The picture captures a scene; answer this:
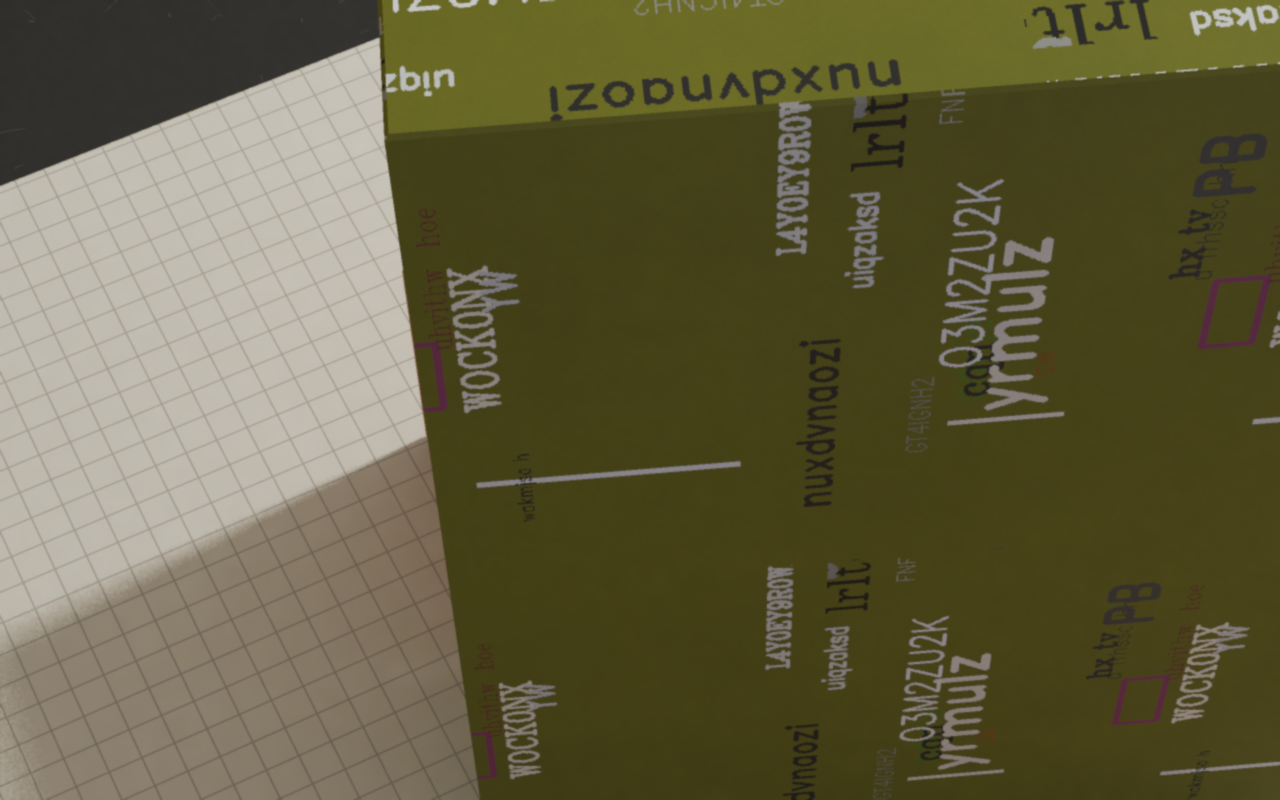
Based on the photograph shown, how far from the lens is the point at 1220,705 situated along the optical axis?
66.9 centimetres

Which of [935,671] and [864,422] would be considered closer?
[864,422]

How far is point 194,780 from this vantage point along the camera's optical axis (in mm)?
734

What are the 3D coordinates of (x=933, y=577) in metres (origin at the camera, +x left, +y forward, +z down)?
(-0.058, 0.612, 0.035)

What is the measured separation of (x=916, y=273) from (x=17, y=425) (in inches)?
13.29

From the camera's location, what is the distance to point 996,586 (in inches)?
24.31

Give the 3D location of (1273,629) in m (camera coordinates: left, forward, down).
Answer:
(-0.132, 0.642, 0.048)

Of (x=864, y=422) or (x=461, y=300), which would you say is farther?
(x=864, y=422)

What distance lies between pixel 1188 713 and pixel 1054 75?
8.88 inches

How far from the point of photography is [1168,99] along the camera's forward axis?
49.2 centimetres

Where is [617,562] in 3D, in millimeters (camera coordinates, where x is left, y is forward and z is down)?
(4, 597, 31)

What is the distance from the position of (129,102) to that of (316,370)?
101.4cm

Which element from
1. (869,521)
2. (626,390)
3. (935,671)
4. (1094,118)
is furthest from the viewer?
(935,671)

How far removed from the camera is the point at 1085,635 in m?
0.638

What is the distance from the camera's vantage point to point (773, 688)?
2.118ft

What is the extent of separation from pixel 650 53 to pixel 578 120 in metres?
0.017

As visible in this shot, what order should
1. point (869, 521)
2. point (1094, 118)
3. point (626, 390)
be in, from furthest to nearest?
point (869, 521), point (626, 390), point (1094, 118)

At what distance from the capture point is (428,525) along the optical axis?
77.2 centimetres

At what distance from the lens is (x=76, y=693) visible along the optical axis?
29.43 inches

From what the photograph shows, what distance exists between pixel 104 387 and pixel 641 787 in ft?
0.664

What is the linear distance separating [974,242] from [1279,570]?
0.457ft

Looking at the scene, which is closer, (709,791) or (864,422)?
(864,422)

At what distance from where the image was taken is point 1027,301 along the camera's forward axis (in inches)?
21.07
